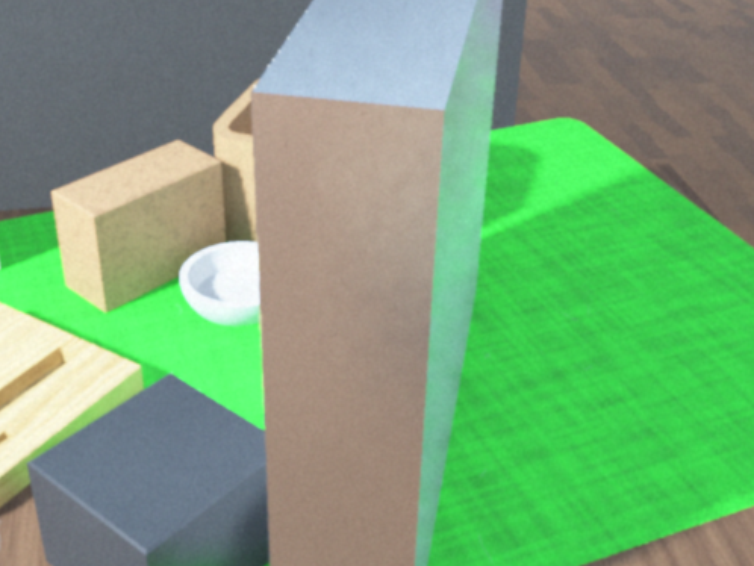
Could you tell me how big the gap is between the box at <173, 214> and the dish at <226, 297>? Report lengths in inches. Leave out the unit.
0.3
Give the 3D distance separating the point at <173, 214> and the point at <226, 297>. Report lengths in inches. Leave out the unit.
1.8
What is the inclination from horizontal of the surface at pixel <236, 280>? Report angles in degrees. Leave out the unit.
0
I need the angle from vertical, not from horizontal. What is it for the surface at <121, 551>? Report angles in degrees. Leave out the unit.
0
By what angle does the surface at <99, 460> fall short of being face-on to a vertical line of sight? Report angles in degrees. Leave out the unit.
0
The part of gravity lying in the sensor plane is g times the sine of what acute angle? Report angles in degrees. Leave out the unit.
56
